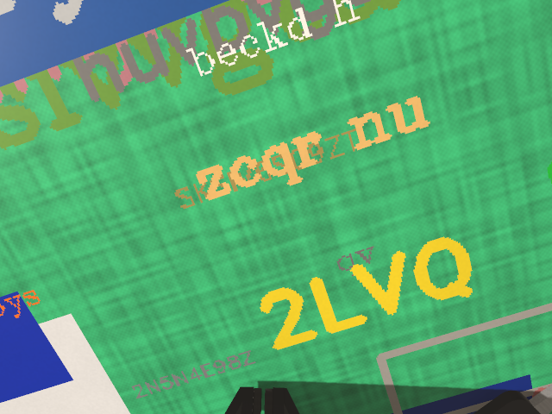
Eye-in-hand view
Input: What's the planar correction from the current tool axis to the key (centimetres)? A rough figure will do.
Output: right by 7 cm; down by 0 cm
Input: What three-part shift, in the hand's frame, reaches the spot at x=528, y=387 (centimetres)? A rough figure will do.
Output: right by 8 cm; up by 0 cm; forward by 1 cm
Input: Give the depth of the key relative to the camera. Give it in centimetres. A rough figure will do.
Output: about 12 cm
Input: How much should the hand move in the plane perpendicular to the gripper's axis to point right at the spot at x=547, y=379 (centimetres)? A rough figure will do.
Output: right by 8 cm; up by 0 cm
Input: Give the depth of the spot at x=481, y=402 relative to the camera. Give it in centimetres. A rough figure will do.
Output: about 12 cm
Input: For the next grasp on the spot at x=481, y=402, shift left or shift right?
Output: right
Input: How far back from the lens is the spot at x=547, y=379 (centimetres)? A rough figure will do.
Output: about 12 cm
